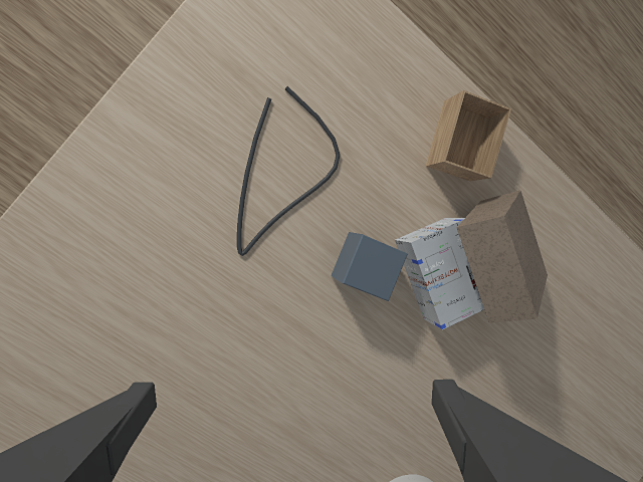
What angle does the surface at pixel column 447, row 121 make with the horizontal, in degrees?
90

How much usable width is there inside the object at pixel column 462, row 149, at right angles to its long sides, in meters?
0.049

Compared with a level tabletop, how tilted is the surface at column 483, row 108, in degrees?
90

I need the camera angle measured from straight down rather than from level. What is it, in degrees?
12

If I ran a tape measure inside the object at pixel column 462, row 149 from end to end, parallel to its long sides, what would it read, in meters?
0.066

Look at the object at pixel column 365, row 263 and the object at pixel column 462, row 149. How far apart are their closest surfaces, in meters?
0.094

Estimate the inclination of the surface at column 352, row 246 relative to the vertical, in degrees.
1

